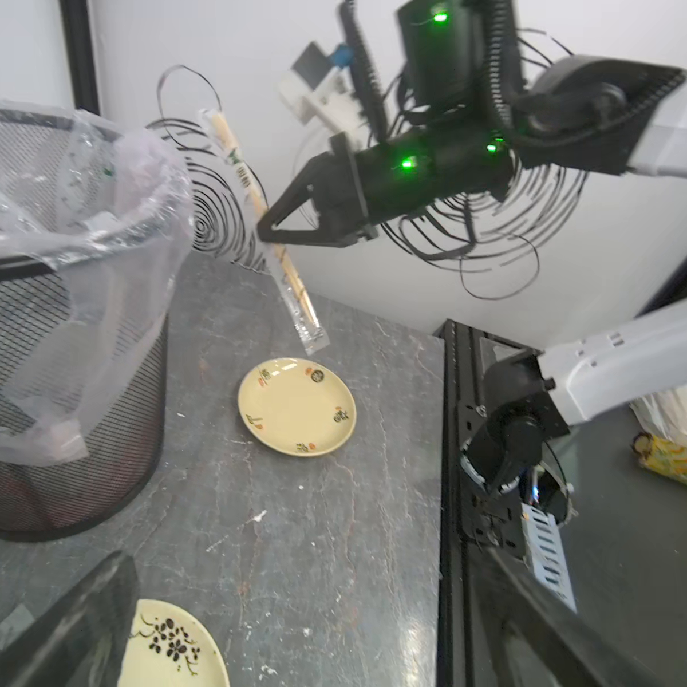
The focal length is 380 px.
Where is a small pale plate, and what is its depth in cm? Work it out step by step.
Pixel: (298, 411)
Edges: (240, 388), (354, 426)
Span in pixels = √((354 - 240)² + (426 - 388)²) = 120 px
Physical span ≈ 15.1 cm
Distance = focal length × physical span / span in pixels = 380 × 15.1 / 120 = 47.8 cm
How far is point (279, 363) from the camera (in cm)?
53.0
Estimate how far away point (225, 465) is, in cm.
42.4
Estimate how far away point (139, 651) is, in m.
0.292
